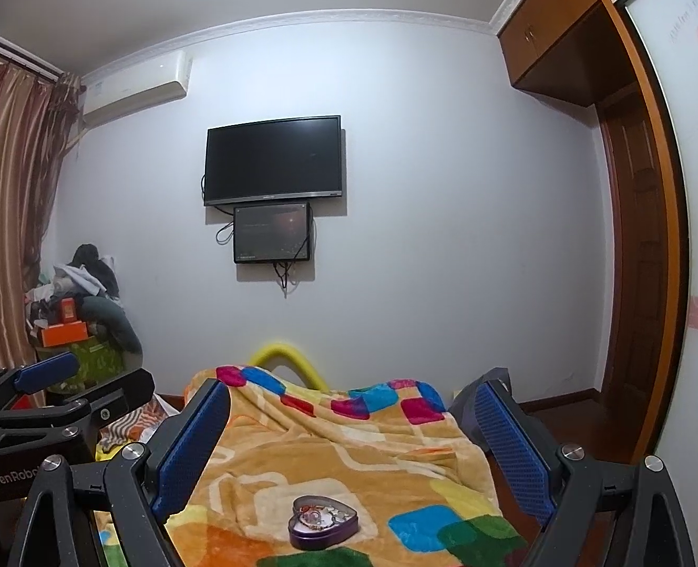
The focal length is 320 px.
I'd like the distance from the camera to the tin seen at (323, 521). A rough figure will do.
15 in

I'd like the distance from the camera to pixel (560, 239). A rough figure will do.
64 in

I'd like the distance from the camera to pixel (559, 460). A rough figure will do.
3 in

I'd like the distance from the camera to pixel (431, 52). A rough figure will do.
61 in

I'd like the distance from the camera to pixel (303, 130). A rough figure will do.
60 in

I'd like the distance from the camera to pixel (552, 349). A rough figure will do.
66 in

